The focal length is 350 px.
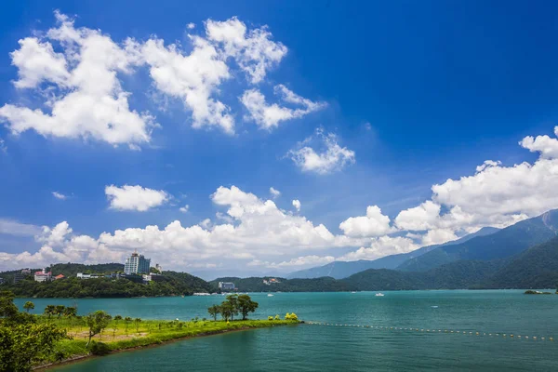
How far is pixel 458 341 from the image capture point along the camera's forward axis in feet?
243

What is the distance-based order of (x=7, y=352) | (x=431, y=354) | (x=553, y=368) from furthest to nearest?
(x=431, y=354) → (x=553, y=368) → (x=7, y=352)

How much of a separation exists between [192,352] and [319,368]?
26636mm

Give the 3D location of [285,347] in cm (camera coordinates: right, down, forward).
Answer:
(125, 3326, 7175)

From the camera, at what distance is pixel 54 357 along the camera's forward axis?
5547 centimetres

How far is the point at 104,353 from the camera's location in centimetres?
6400

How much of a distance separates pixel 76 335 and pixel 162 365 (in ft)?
99.4

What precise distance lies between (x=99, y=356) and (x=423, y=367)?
182 ft

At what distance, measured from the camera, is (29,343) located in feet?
138

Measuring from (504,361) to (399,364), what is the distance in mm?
16899

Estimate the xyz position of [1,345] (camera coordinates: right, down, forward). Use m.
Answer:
(-31.70, 18.21, 39.75)

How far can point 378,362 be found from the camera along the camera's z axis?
57.5 meters

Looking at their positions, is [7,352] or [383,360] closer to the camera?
[7,352]

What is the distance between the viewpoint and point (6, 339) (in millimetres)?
40188

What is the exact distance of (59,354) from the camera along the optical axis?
5694 cm

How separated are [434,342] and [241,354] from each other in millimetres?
40906

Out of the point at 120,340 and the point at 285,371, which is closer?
the point at 285,371

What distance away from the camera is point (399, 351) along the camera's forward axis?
216 ft

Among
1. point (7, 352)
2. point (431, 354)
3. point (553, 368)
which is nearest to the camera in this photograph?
point (7, 352)

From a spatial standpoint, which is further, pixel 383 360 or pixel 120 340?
pixel 120 340

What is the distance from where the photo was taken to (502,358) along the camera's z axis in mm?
57719

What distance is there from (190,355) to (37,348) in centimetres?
2622

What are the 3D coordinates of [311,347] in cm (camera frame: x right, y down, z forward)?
(658, 3308, 7138)
